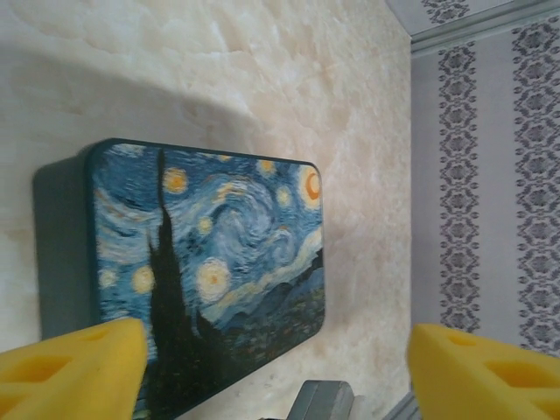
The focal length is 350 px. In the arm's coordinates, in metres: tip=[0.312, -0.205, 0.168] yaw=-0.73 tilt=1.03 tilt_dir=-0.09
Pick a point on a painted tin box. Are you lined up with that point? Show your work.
Painted tin box: at (195, 242)
Spot straight below the gripper: (122, 305)
Gap right in the picture ≈ 0.037 m
Gap up in the picture ≈ 0.026 m
Picture right, in the arm's axes = (cos(yaw), sin(yaw)) = (cos(-0.73), sin(-0.73)) = (0.745, -0.667)
Picture up, in the arm's axes = (-sin(yaw), cos(yaw)) = (0.667, 0.745)
Move = gap right · picture right + gap up · picture up = 0.037 · (0.745, -0.667) + 0.026 · (0.667, 0.745) = (0.045, -0.005) m
Goal = tip + move = (0.312, -0.205) + (0.045, -0.005) = (0.357, -0.210) m
Distance to move = √(0.045² + (-0.005)²) = 0.045 m
Lined up (within 0.02 m)? 0.045 ≥ 0.02, so no
